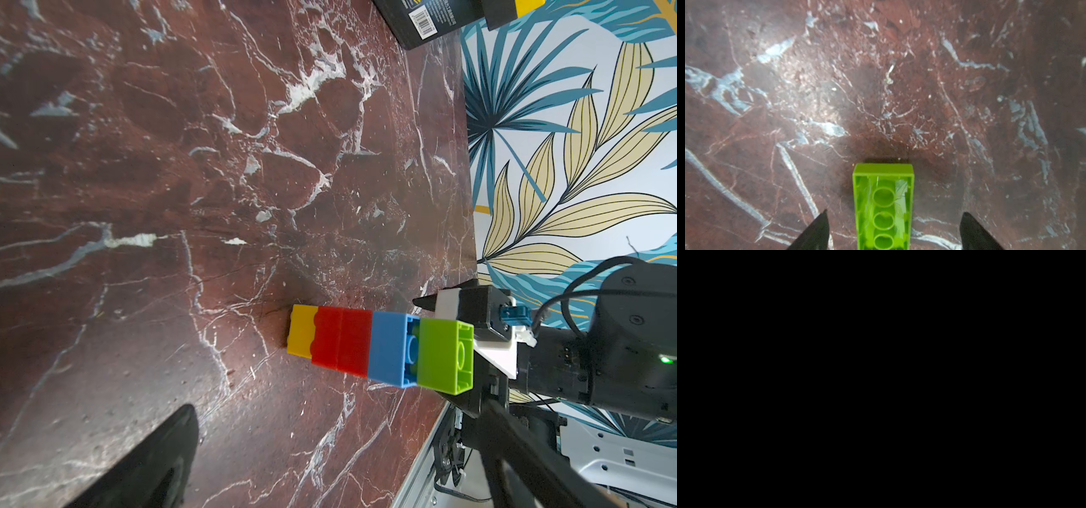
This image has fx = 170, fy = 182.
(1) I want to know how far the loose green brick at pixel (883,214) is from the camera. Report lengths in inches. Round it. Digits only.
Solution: 4
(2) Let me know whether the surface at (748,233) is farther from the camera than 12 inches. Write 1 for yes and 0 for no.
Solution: 0
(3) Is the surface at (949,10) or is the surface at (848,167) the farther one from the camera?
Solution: surface at (848,167)
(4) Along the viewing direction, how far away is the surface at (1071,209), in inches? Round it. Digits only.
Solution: 4
